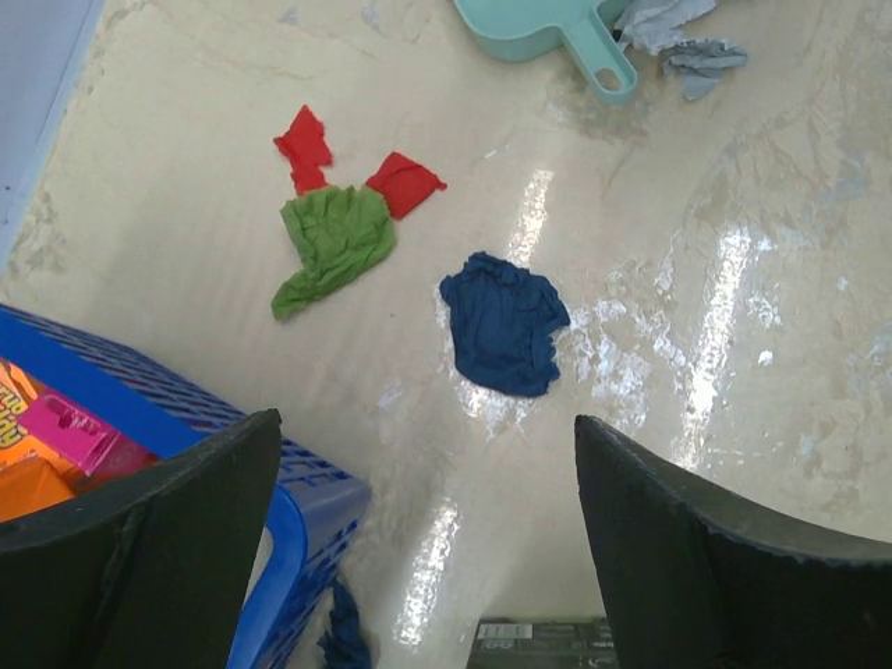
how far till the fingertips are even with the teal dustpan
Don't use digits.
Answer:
three hundred sixty-nine millimetres
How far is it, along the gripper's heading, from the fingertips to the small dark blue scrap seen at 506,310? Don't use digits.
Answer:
one hundred eighty-three millimetres
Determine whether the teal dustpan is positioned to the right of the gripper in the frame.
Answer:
yep
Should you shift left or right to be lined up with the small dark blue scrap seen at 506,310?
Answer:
right
